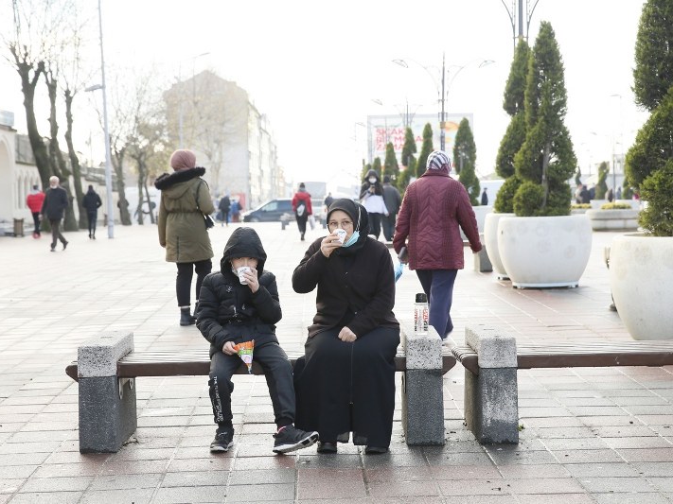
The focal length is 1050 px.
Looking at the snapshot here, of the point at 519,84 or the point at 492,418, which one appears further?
the point at 519,84

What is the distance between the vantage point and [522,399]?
6.92 meters

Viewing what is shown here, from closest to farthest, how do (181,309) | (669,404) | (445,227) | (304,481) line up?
(304,481) < (669,404) < (445,227) < (181,309)

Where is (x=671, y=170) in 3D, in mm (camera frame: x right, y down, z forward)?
(2776, -674, 8710)

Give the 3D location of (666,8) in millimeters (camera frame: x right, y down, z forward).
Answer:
(2892, -2138, 9202)

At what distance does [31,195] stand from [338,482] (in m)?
35.1

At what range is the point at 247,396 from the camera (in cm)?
722

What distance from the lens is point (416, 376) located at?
18.7 feet

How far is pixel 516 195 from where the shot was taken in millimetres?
14172

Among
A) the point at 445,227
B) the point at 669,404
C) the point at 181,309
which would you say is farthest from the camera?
the point at 181,309

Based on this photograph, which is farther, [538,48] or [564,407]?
[538,48]

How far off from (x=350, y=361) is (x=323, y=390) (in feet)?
0.70

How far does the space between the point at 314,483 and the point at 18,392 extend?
3.25 meters

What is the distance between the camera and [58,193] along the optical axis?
90.5ft

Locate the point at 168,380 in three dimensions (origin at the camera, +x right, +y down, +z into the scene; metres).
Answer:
(-1.25, 0.95, 7.80)

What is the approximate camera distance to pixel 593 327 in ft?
33.1

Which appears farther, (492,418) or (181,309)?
(181,309)

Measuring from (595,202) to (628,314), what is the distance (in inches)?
1800

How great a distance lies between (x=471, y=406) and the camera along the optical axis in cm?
603

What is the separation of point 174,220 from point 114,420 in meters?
5.00

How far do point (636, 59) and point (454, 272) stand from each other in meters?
2.61

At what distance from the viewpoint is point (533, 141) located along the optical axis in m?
14.2

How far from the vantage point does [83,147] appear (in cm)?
6893
